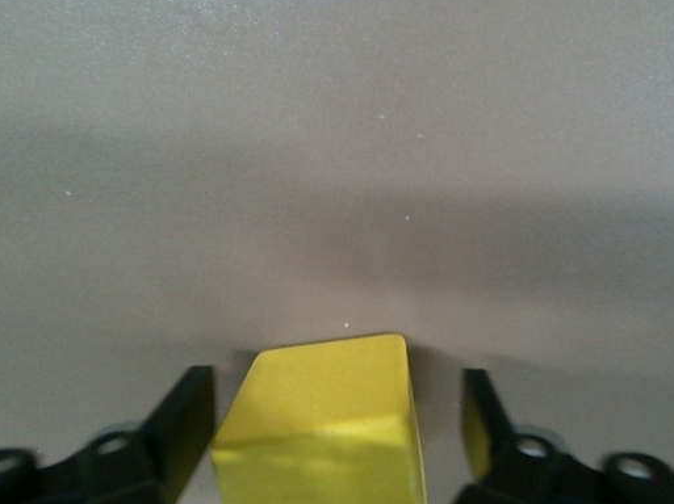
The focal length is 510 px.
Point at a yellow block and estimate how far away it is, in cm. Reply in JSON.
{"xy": [315, 439], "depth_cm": 12.0}
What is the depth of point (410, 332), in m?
0.163
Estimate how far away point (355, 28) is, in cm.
14.7
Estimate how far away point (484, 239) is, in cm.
15.7
